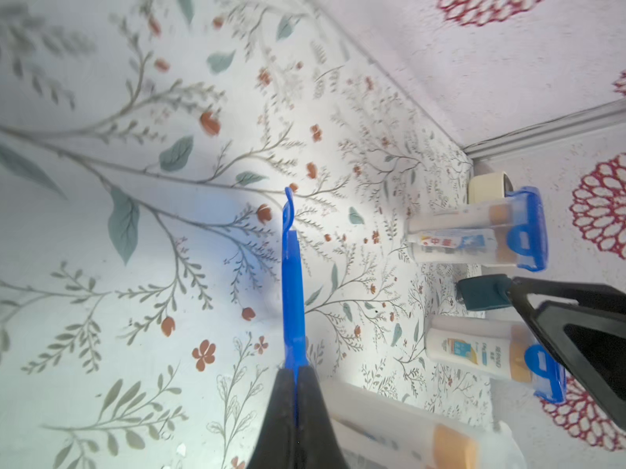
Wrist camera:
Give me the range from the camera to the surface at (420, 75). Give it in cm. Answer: 45.4 cm
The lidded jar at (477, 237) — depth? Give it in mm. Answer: 336 mm
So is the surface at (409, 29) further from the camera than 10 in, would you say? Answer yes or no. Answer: yes
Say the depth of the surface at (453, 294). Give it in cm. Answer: 48.1 cm
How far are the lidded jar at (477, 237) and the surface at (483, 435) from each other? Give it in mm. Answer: 226 mm
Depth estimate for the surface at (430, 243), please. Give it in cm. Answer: 37.7 cm
